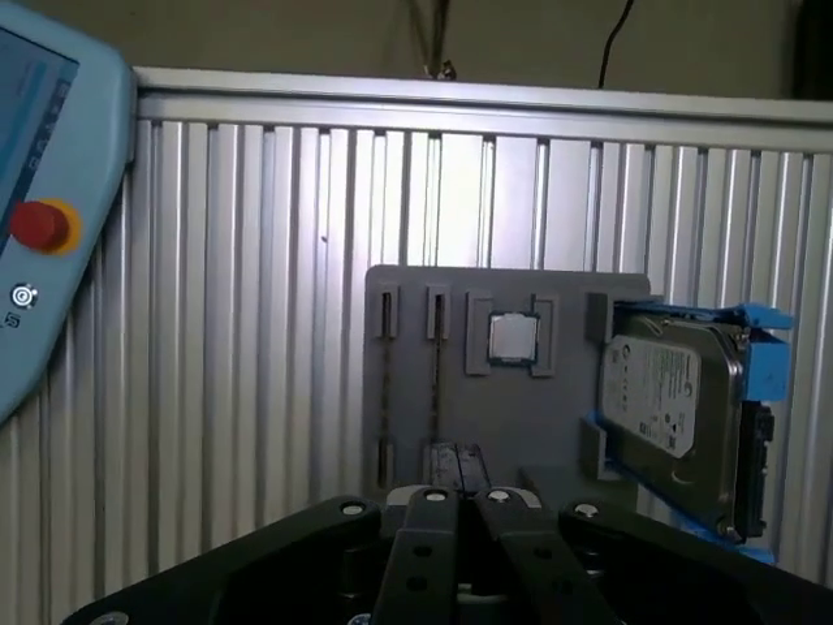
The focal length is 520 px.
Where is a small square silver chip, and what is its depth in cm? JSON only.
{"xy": [510, 336], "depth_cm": 36.0}
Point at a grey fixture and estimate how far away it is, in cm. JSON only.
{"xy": [508, 422], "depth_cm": 37.6}
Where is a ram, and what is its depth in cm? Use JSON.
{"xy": [436, 378], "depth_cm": 36.9}
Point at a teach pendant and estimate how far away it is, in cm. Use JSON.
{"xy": [46, 195], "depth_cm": 33.5}
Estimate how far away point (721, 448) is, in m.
0.235
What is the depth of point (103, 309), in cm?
37.6
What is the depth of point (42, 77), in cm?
33.2
